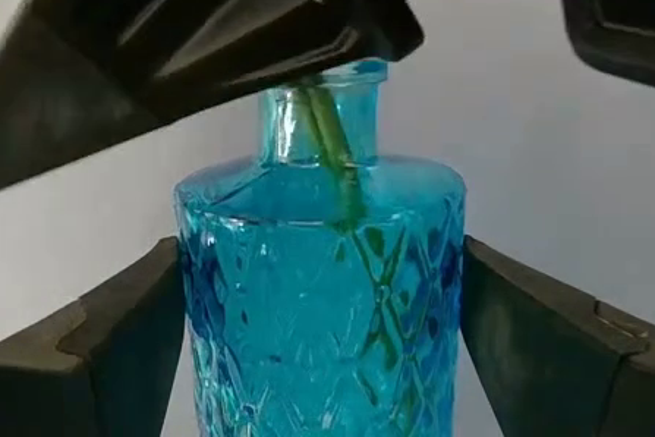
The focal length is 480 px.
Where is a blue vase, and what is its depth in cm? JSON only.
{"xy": [323, 289], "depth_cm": 8.3}
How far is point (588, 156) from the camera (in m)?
0.197
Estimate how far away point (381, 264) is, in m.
0.083
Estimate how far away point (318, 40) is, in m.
0.071
